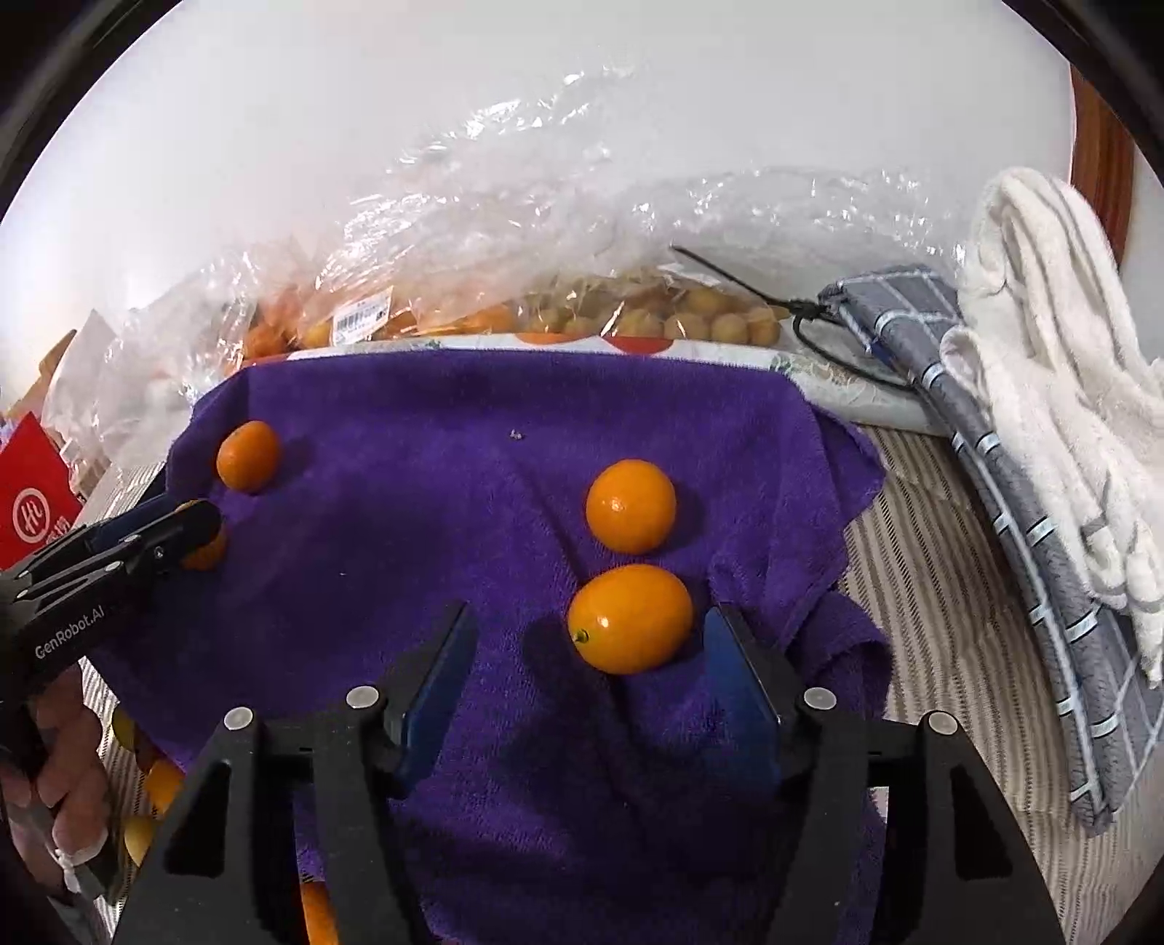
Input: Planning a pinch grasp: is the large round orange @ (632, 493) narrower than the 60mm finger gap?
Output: Yes.
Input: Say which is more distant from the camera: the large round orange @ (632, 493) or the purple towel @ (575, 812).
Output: large round orange
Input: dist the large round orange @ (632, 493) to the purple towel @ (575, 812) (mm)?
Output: 98
